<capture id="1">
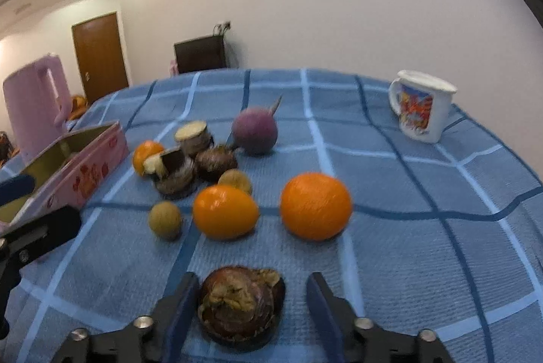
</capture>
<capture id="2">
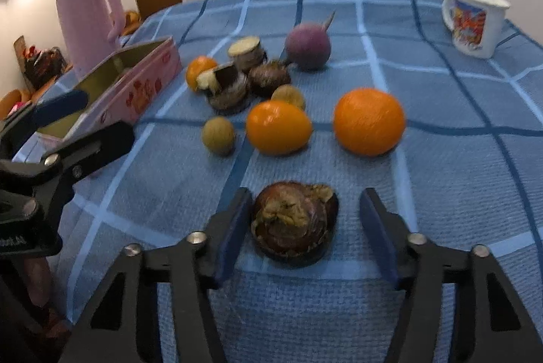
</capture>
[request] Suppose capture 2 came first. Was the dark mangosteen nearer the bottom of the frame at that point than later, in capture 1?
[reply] no
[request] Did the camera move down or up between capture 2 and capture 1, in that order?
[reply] up
